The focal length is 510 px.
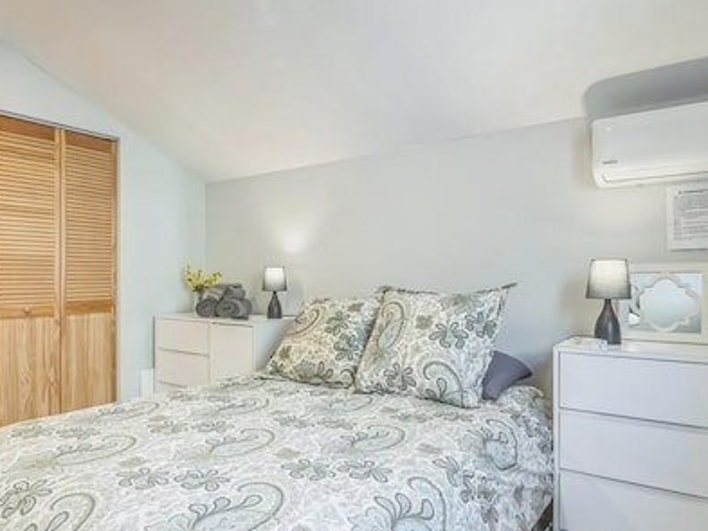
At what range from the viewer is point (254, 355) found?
316 cm

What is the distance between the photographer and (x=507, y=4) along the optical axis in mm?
2035

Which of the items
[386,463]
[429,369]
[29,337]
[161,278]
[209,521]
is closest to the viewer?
[209,521]

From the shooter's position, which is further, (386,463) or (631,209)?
(631,209)

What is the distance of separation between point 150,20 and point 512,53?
1.73m

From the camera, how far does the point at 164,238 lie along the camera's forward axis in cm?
399

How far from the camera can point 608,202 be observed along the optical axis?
2486 millimetres

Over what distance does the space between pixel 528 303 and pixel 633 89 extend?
1.10 metres

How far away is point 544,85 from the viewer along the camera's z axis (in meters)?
2.42

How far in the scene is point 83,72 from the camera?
10.4 ft

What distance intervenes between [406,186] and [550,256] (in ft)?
3.15

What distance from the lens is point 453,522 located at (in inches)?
55.3

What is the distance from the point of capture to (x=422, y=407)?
203 cm

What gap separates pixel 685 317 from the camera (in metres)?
2.27

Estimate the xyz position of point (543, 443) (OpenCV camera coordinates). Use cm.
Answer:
(78, 74, 211)

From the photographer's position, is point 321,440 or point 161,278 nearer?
point 321,440

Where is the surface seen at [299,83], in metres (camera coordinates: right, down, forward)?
(-0.29, -0.97, 2.78)

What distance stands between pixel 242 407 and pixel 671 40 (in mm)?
2223

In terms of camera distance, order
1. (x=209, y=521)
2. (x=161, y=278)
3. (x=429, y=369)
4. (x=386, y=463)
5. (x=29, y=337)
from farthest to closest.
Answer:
(x=161, y=278) > (x=29, y=337) > (x=429, y=369) > (x=386, y=463) > (x=209, y=521)

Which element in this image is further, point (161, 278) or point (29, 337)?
point (161, 278)

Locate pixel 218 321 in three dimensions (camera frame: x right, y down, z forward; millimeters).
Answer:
(-898, 374, 3410)

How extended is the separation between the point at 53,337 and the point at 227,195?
160 cm

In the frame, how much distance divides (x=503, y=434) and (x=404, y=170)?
177 centimetres
